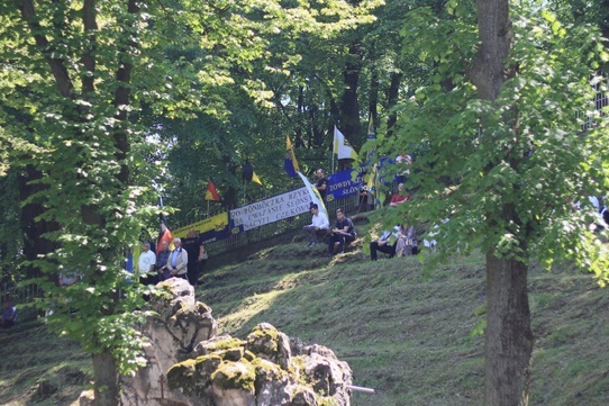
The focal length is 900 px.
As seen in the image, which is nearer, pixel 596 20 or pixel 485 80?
pixel 485 80

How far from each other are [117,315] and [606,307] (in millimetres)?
8544

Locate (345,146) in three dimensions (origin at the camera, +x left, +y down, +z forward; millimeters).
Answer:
(-1373, -1885, 30290)

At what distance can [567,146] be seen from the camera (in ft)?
27.5

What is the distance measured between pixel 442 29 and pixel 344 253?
1590 cm

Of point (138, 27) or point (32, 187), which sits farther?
point (32, 187)

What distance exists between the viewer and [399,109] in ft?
30.6

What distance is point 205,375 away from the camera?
12.5 meters

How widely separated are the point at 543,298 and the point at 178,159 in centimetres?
1816

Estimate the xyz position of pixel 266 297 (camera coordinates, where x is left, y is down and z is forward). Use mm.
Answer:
(972, 2429, 23319)

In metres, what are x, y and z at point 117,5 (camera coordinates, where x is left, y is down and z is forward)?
(2.65, -2.80, 12.61)

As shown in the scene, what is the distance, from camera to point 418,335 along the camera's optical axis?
58.5 feet

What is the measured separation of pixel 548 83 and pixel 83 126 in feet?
19.3

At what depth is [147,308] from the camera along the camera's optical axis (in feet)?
48.2

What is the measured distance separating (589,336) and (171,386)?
696cm

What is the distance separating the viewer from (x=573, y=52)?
8957 millimetres

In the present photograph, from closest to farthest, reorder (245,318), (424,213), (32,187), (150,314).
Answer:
(424,213)
(150,314)
(245,318)
(32,187)

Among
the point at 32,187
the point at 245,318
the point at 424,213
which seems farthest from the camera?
the point at 32,187

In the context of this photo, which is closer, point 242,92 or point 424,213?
point 424,213

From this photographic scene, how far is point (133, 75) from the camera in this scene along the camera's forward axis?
1329 centimetres

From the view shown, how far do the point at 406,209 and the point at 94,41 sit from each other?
556 cm

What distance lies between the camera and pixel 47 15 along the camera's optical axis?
12.5 m

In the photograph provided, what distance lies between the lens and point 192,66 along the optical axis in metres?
14.3
